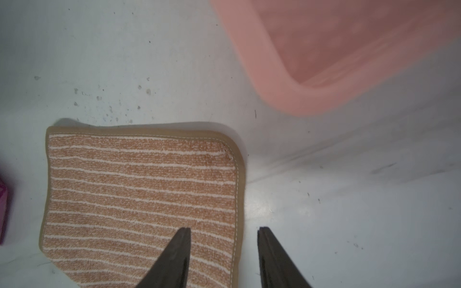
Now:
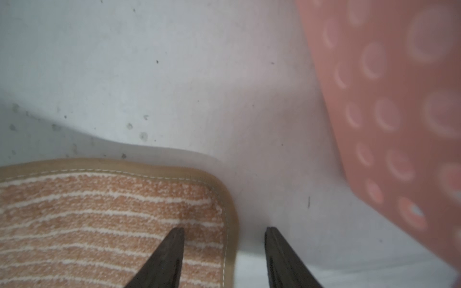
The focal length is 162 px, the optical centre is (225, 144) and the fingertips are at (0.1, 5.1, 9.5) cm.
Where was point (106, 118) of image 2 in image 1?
[126, 85]
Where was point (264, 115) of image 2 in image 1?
[217, 60]
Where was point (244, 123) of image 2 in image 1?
[206, 69]
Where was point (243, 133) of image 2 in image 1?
[206, 76]
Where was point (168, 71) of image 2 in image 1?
[156, 46]
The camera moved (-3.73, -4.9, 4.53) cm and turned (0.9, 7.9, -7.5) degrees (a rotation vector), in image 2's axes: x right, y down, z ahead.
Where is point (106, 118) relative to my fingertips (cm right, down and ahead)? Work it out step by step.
In image 1: (126, 85)
Lens distortion: small, but non-square pixels can throw off triangulation
Depth by eye ≈ 9.6 cm
Right of the camera ≈ -7.0 cm
Down from the camera ≈ -1.4 cm
Offset = (right, down, depth) - fingertips = (-7.0, -1.4, 9.6) - (0.1, 5.1, 9.5) = (-7.1, -6.5, 0.1) cm
Would the fingertips close on that exact spot? no
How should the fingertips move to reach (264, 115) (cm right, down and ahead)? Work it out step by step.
In image 1: (217, 60)
Lens distortion: small
Without the rotation = (217, 60) rotated by (-0.9, -7.9, 7.5) degrees = (206, 60)
Disparity in x = 206 - 264 = -58 px
Pixels from centre = 206 - 225 = -19 px
Depth = (focal length × move right - pixels from centre × move ahead) / disparity = (162 × (-3.73) - (-19) × 4.53) / (-58) = (-604.26 - (-86.07)) / (-58) = -518.19 / (-58) = 8.9 cm
Right of the camera = (x - centre x) × depth / focal length = (264 - 225) × 8.9 / 162 = 2.1 cm
Down from the camera = (y - centre y) × depth / focal length = (115 - 144) × 8.9 / 162 = -1.6 cm
Offset = (right, down, depth) - fingertips = (2.1, -1.6, 8.9) - (0.1, 5.1, 9.5) = (2.0, -6.7, -0.6) cm
Would the fingertips close on that exact spot? no
